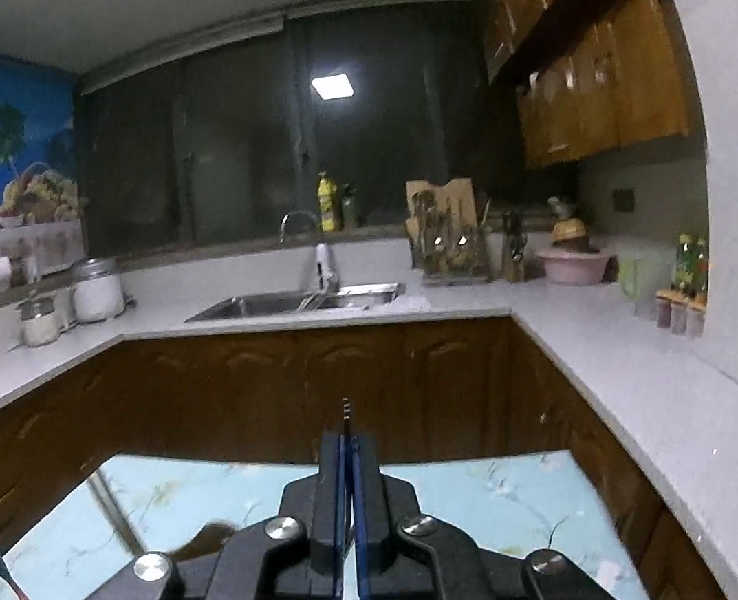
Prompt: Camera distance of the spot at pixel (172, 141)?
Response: 199.4 centimetres.

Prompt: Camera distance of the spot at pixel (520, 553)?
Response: 38.5 centimetres.

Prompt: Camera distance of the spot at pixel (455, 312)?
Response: 132.0 centimetres.

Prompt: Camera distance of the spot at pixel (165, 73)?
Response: 191.3 centimetres.

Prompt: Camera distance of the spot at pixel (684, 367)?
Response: 67.6 centimetres.

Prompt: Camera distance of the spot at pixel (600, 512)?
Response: 41.8 centimetres.

